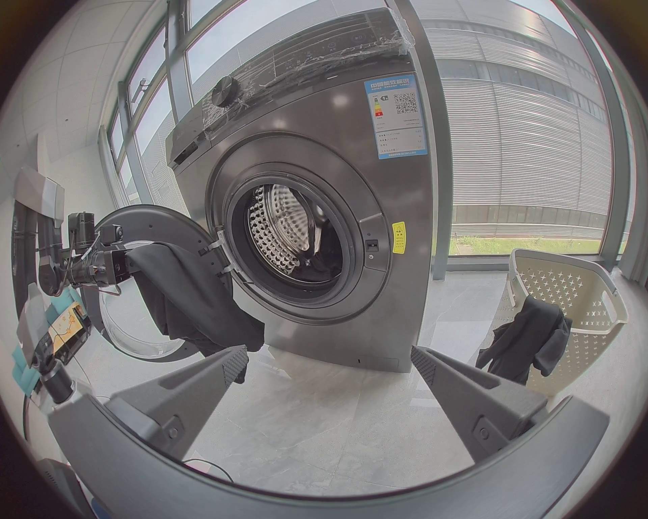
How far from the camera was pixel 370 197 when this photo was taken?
0.250 meters

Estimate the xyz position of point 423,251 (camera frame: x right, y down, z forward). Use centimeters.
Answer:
(15.7, -1.2, 25.7)

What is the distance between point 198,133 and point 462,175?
3.194ft

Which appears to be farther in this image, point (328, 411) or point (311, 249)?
point (311, 249)

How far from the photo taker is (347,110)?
0.621 feet

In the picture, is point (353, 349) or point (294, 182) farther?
point (353, 349)

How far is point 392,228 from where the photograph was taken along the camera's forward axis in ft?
0.843

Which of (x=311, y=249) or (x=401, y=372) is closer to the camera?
(x=401, y=372)

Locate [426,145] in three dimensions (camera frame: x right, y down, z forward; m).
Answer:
(0.130, -0.147, 0.181)

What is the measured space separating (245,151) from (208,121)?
109 millimetres

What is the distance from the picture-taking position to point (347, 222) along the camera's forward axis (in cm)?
28.9

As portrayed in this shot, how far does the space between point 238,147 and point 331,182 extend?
19.1 centimetres

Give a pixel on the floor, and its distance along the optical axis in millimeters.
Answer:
(337, 405), 441 millimeters

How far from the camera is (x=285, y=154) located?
25.9cm

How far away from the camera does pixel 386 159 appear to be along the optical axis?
0.209 metres

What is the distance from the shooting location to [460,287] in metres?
0.729

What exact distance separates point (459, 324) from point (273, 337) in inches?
29.03

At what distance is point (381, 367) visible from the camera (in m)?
0.482
